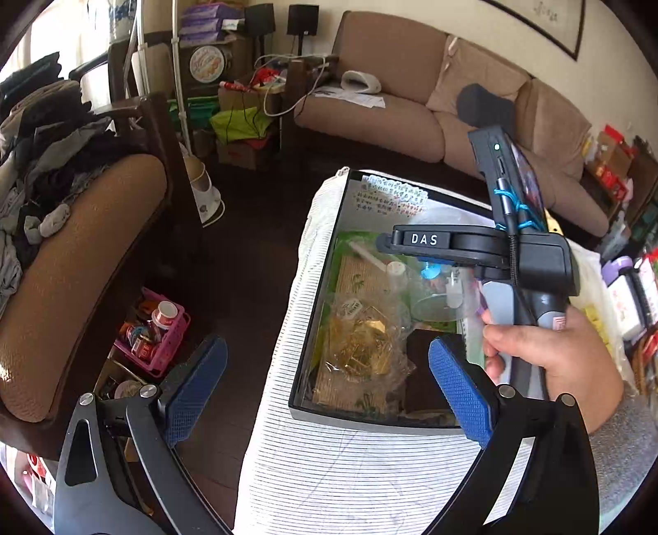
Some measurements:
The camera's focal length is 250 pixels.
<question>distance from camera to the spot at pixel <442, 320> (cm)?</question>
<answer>Around 26.9 cm.</answer>
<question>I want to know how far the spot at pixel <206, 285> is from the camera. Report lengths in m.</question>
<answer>Its depth is about 0.780 m.</answer>
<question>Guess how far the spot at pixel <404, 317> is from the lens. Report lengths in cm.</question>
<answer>Approximately 29.2 cm.</answer>
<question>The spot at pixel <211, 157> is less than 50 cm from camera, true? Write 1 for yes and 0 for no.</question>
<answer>0</answer>
